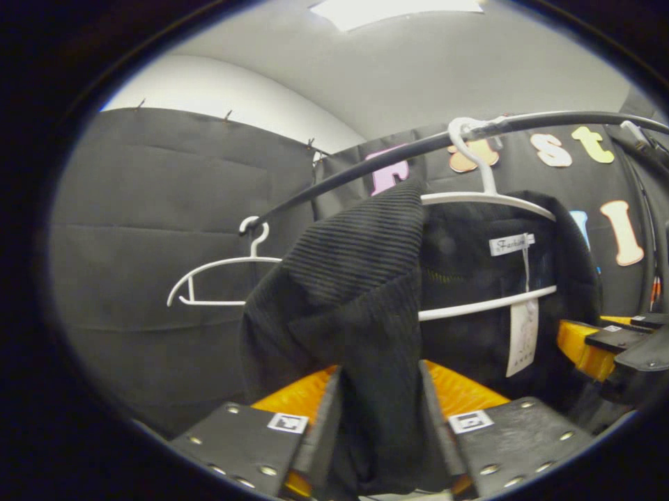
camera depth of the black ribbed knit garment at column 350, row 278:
11.4 cm
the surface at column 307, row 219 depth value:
122.3 cm
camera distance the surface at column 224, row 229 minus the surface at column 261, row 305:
73.3 cm
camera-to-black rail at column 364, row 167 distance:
26.1 cm
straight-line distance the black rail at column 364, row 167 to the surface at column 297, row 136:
176.5 cm
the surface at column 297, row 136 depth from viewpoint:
167.3 cm
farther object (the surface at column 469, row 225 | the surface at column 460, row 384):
the surface at column 469, row 225
